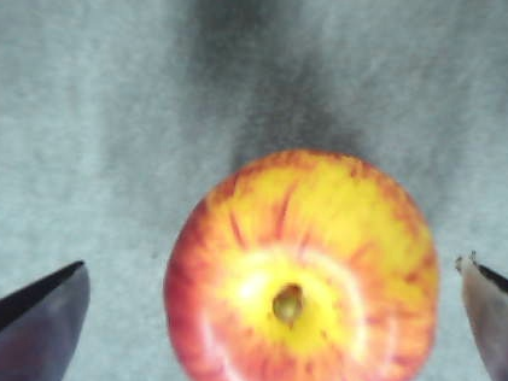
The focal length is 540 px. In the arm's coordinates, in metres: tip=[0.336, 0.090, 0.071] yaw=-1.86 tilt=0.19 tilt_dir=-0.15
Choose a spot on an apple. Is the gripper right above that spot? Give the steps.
Apple: pixel (301, 289)
Where the gripper would land: (283, 275)
Error right in the picture: about 0.005 m
Error up in the picture: about 0.000 m
Picture right, in the arm's axes = (cos(yaw), sin(yaw)) = (cos(-1.86), sin(-1.86)) = (-0.285, -0.958)
Picture up, in the arm's axes = (-sin(yaw), cos(yaw)) = (0.958, -0.285)
Move = error right * picture right + error up * picture up = 0.005 * (-0.285, -0.958) + 0.000 * (0.958, -0.285) = (-0.001, -0.005) m
Target = tip + move = (0.336, 0.090) + (-0.001, -0.005) = (0.335, 0.085) m
Distance to move = sqrt((-0.001)^2 + (-0.005)^2) = 0.005 m
Lined up (within 0.02 m)? 0.005 < 0.02, so yes
